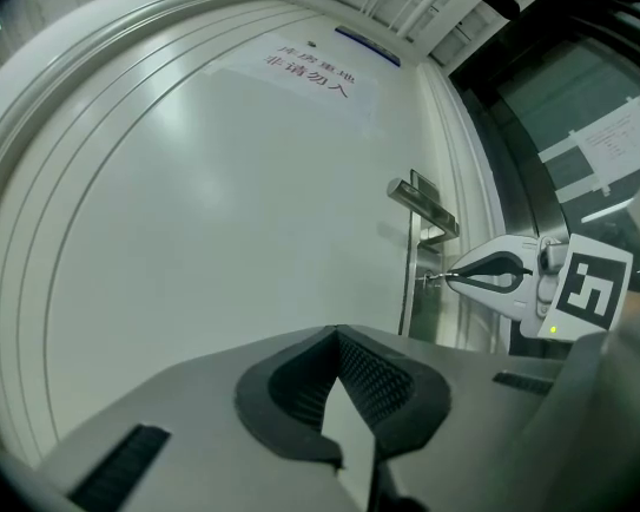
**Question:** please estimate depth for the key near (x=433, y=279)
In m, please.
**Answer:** 0.237 m

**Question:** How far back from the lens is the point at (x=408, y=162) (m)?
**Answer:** 0.284 m

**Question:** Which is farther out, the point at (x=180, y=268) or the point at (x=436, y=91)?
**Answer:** the point at (x=436, y=91)

